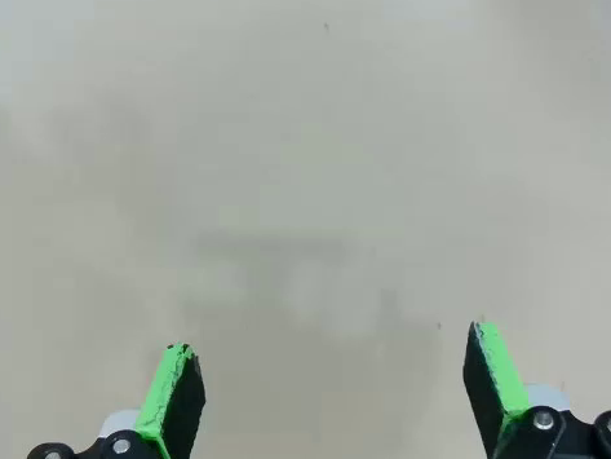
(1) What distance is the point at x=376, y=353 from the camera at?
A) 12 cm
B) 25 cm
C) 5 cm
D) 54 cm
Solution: B
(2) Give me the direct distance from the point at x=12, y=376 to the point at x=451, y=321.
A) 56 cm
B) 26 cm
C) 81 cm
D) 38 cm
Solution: B
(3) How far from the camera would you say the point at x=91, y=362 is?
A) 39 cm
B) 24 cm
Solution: B
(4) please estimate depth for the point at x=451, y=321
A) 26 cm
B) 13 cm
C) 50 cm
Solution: A
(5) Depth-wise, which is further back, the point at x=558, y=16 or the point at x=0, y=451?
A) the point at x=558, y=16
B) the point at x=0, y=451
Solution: A
